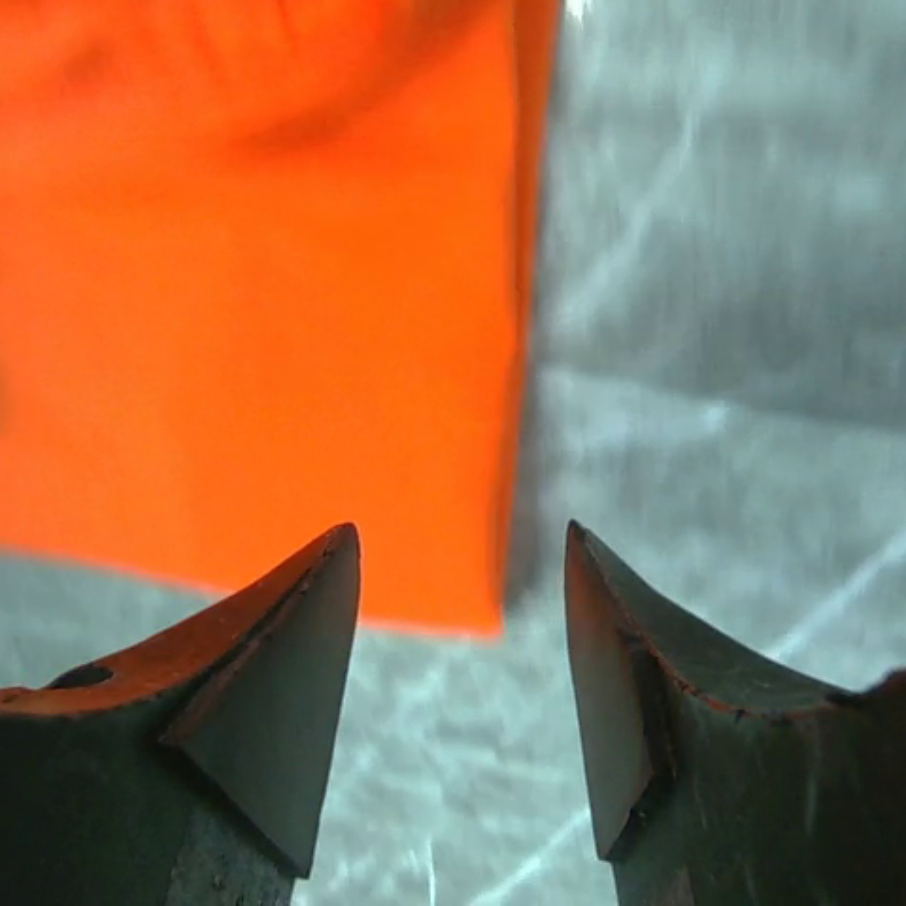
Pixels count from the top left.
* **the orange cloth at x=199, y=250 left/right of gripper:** Left.
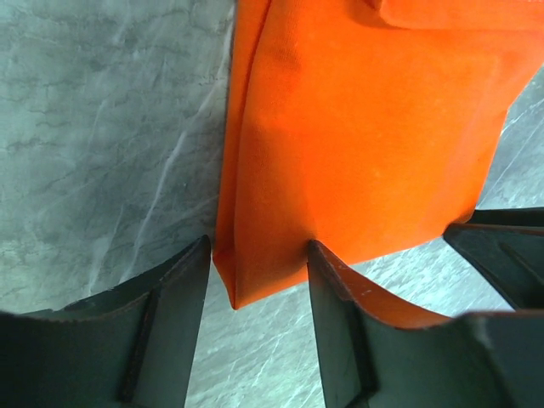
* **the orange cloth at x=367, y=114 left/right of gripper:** Right.
